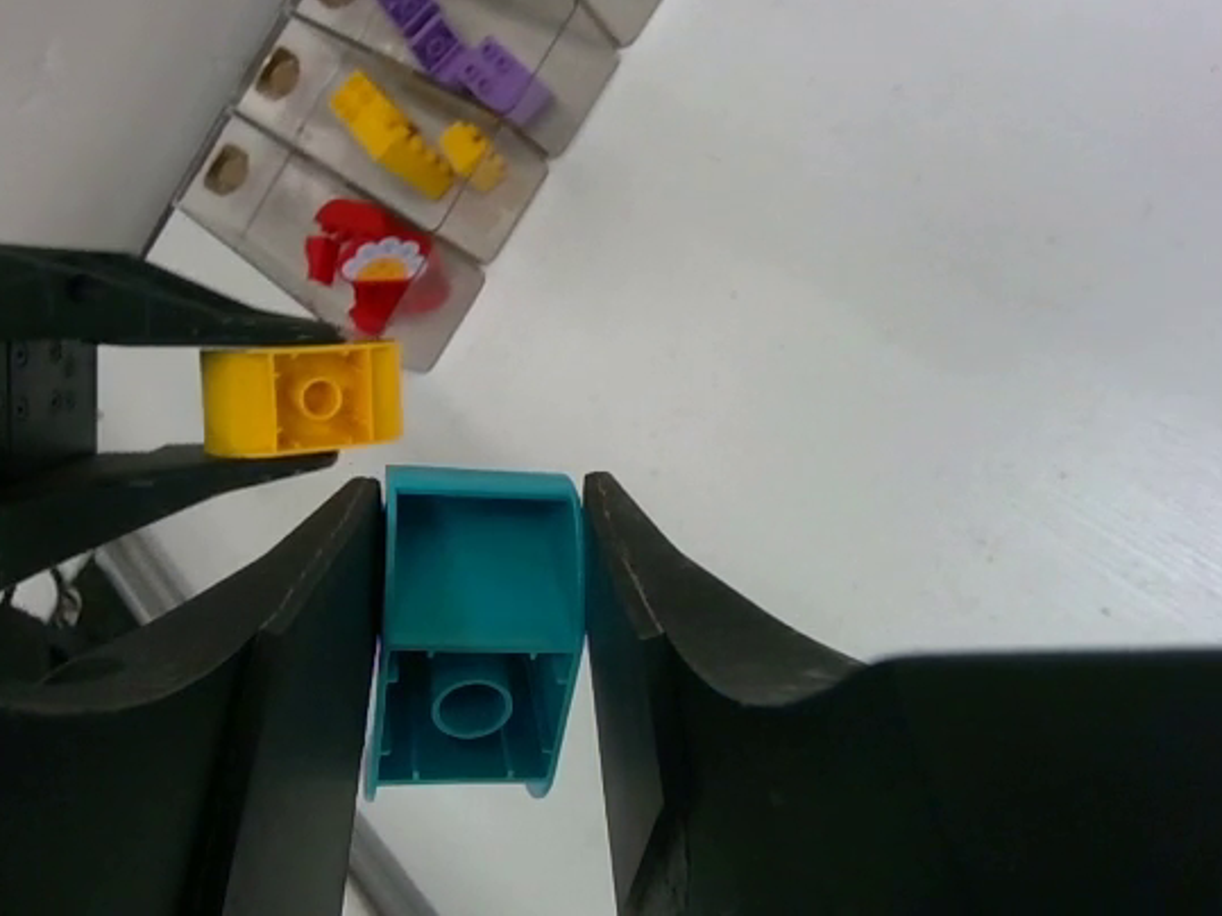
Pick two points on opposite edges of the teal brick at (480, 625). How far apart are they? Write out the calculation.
True span ≈ 5.3 cm
Endpoints: (469, 783), (491, 471)
Span in pixels = sqrt((491 - 469)^2 + (783 - 471)^2) = 313 px
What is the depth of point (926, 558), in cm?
39.6
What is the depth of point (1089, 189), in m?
0.396
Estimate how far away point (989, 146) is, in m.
0.422
